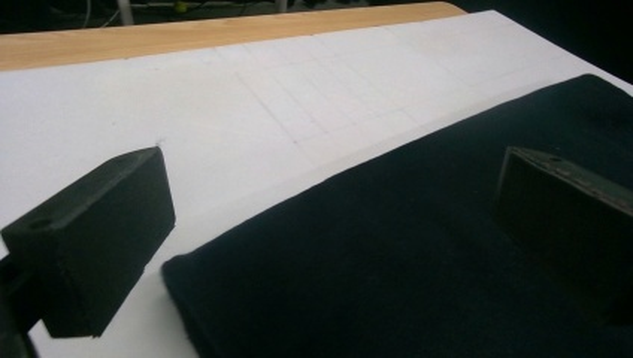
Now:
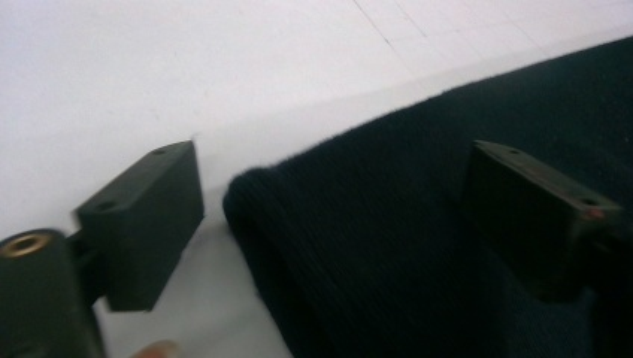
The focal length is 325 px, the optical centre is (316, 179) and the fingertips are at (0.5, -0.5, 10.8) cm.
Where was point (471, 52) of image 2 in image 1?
[363, 139]
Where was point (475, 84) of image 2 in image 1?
[359, 165]
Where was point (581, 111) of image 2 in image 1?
[438, 174]
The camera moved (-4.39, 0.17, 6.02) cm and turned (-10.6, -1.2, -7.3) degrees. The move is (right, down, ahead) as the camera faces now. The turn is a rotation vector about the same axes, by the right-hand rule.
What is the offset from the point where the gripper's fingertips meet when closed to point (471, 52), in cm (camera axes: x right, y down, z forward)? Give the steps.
Match in image 1: (363, 139)
Lens distortion: small
Corrected for the turn = (363, 139) rotated by (10.6, 1.2, 7.3) degrees = (381, 83)
Shift in x = 381 - 471 = -90 px
Pixels from centre = 381 - 316 = 65 px
Depth = (focal length · move right - pixels from centre · move ahead) / shift = (325 · (-4.39) - 65 · 6.02) / (-90) = (-1426.75 - 391.3) / (-90) = -1818.05 / (-90) = 20.2 cm
Right of the camera = (x - centre x) · depth / focal length = (471 - 316) · 20.2 / 325 = 9.6 cm
Down from the camera = (y - centre y) · depth / focal length = (52 - 179) · 20.2 / 325 = -7.9 cm
Offset = (right, down, depth) - fingertips = (9.6, -7.9, 20.2) - (0.5, -0.5, 10.8) = (9.1, -7.4, 9.4) cm
Is that point where the fingertips would close? no
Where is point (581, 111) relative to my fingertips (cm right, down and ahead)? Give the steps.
Match in image 1: (438, 174)
Lens distortion: small
Corrected for the turn = (438, 174) rotated by (10.6, 1.2, 7.3) degrees = (451, 129)
Shift in x = 451 - 581 = -130 px
Pixels from centre = 451 - 316 = 135 px
Depth = (focal length · move right - pixels from centre · move ahead) / shift = (325 · (-4.39) - 135 · 6.02) / (-130) = (-1426.75 - 812.7) / (-130) = -2239.45 / (-130) = 17.2 cm
Right of the camera ≈ 14.2 cm
Down from the camera ≈ -3.7 cm
Offset = (right, down, depth) - fingertips = (14.2, -3.7, 17.2) - (0.5, -0.5, 10.8) = (13.7, -3.2, 6.4) cm
Is that point where the fingertips would close? no
